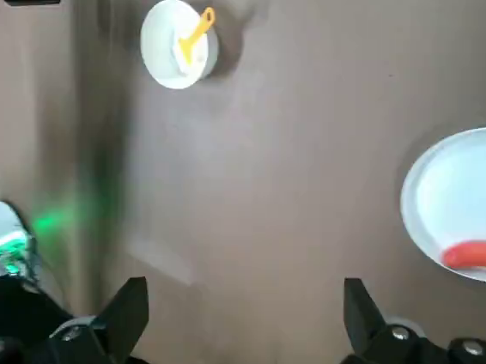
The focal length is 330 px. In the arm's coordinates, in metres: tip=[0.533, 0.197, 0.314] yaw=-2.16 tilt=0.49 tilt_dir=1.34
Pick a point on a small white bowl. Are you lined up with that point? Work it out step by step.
Small white bowl: at (173, 19)
Where the gripper would land: (370, 145)
Error right in the picture ≈ -0.281 m
Error up in the picture ≈ 0.166 m
Picture right, in the arm's axes = (cos(yaw), sin(yaw)) = (cos(-2.16), sin(-2.16)) = (-0.556, -0.831)
Picture up, in the arm's axes = (-sin(yaw), cos(yaw)) = (0.831, -0.556)
Move = error right × picture right + error up × picture up = -0.281 × (-0.556, -0.831) + 0.166 × (0.831, -0.556) = (0.294, 0.141) m
New position = tip + move = (0.533, 0.197) + (0.294, 0.141) = (0.827, 0.338) m
Distance to move = √(0.294² + 0.141²) = 0.326 m
Lined up (within 0.02 m)? 0.326 ≥ 0.02, so no
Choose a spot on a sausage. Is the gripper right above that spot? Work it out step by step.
Sausage: at (474, 253)
Where the gripper would land: (370, 145)
Error right in the picture ≈ 0.129 m
Error up in the picture ≈ -0.111 m
Picture right, in the arm's axes = (cos(yaw), sin(yaw)) = (cos(-2.16), sin(-2.16)) = (-0.556, -0.831)
Picture up, in the arm's axes = (-sin(yaw), cos(yaw)) = (0.831, -0.556)
Move = error right × picture right + error up × picture up = 0.129 × (-0.556, -0.831) + (-0.111) × (0.831, -0.556) = (-0.164, -0.045) m
New position = tip + move = (0.533, 0.197) + (-0.164, -0.045) = (0.369, 0.152) m
Distance to move = √((-0.164)² + (-0.045)²) = 0.170 m
Lined up (within 0.02 m)? 0.170 ≥ 0.02, so no
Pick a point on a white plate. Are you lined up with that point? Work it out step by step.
White plate: at (472, 189)
Where the gripper would land: (370, 145)
Error right in the picture ≈ 0.119 m
Error up in the picture ≈ -0.041 m
Picture right, in the arm's axes = (cos(yaw), sin(yaw)) = (cos(-2.16), sin(-2.16)) = (-0.556, -0.831)
Picture up, in the arm's axes = (-sin(yaw), cos(yaw)) = (0.831, -0.556)
Move = error right × picture right + error up × picture up = 0.119 × (-0.556, -0.831) + (-0.041) × (0.831, -0.556) = (-0.100, -0.076) m
New position = tip + move = (0.533, 0.197) + (-0.100, -0.076) = (0.433, 0.121) m
Distance to move = √((-0.100)² + (-0.076)²) = 0.126 m
Lined up (within 0.02 m)? 0.126 ≥ 0.02, so no
